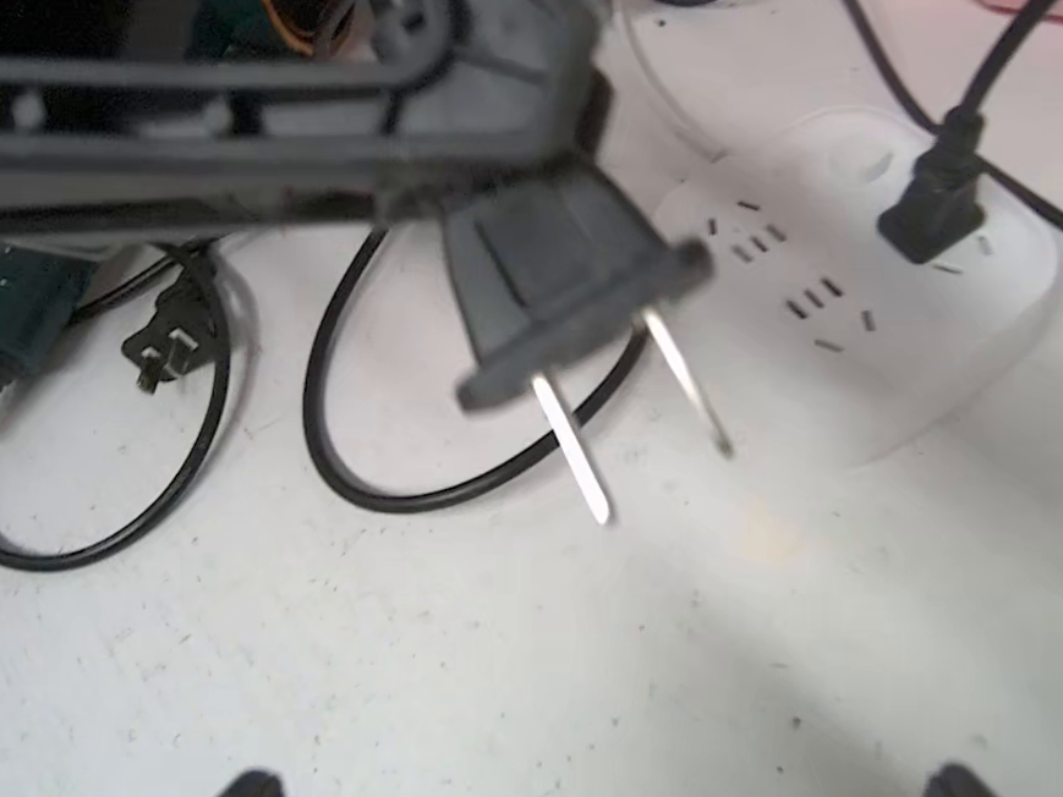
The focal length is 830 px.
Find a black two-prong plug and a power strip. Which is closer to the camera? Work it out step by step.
Black two-prong plug: at (565, 270), depth: about 7.8 cm
Power strip: at (834, 341), depth: about 22.1 cm
Comparison: 7.8 < 22.1
Closer: black two-prong plug
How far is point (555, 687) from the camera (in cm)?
20.9
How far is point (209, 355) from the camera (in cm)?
28.2
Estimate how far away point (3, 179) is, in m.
0.072
